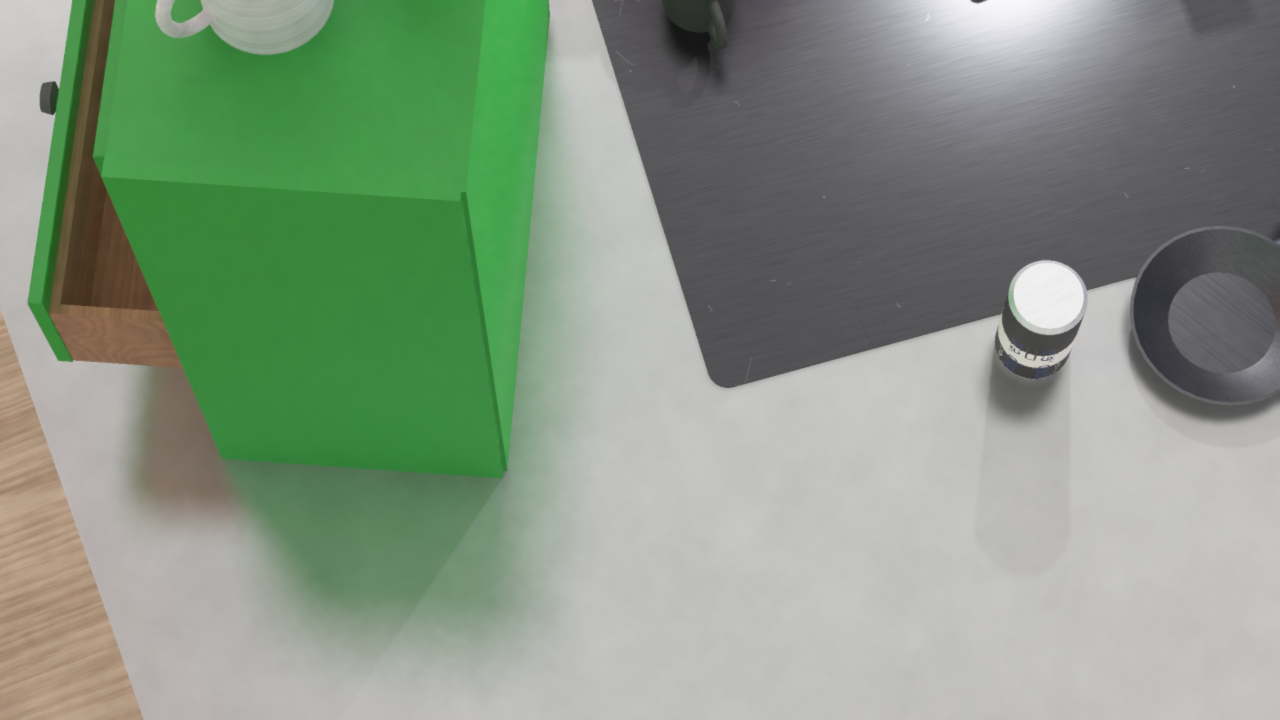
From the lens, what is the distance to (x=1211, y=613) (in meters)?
2.679

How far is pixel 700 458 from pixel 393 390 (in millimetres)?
329

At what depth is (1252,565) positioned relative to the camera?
106.02 inches

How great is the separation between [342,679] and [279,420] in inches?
8.99

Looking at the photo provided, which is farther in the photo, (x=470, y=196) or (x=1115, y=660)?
(x=1115, y=660)

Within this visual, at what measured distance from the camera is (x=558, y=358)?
275.7cm

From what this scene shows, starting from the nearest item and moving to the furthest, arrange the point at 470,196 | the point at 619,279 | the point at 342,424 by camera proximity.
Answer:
the point at 470,196 → the point at 342,424 → the point at 619,279

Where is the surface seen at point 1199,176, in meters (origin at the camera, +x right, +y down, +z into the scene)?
(0.494, -0.162, 2.808)

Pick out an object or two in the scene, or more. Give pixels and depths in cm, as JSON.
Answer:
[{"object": "mug", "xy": [702, 17], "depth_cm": 282.8}]

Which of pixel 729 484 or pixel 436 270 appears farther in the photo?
pixel 729 484

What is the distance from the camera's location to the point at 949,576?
2.691 metres

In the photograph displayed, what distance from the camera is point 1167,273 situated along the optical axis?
2767 mm

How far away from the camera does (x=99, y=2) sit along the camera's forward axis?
2.564 metres

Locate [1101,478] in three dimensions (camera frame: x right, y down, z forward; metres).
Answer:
(0.395, 0.101, 2.719)

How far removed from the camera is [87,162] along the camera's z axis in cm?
254.3

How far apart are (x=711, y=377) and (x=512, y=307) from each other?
0.205m

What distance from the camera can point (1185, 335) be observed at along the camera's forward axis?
9.046 ft

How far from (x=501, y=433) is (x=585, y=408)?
0.446 feet
